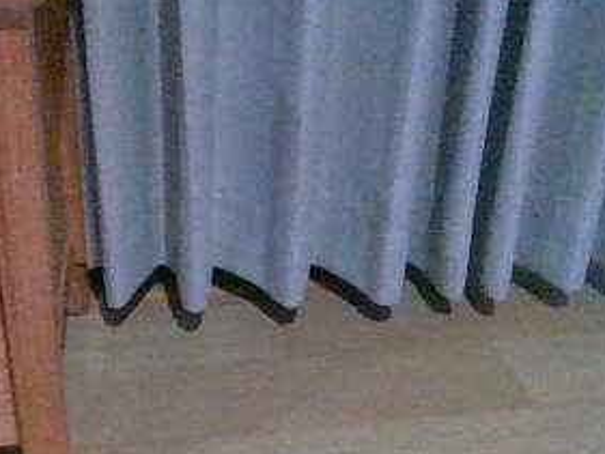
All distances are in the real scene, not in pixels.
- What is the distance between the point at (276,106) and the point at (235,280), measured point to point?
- 33.2 centimeters
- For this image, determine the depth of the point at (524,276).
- 120.3 centimeters
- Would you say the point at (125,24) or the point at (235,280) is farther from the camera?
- the point at (235,280)
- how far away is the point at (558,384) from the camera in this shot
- 103.9 centimeters
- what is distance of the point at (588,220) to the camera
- 100.8 centimeters
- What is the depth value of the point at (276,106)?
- 92.6 centimeters
